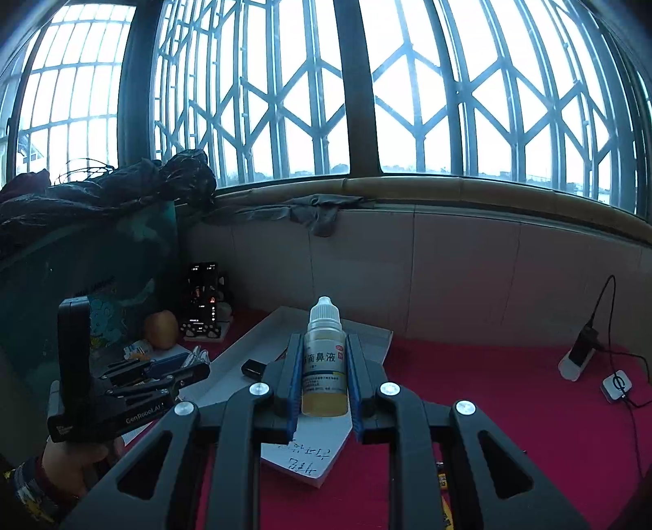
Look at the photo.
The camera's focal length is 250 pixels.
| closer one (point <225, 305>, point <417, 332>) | Point <417, 332> |
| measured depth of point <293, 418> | 7 cm |
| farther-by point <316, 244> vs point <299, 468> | 23 cm |
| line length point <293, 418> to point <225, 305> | 52 cm |
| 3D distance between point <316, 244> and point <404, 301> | 20 cm |
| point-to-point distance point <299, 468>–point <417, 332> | 34 cm |
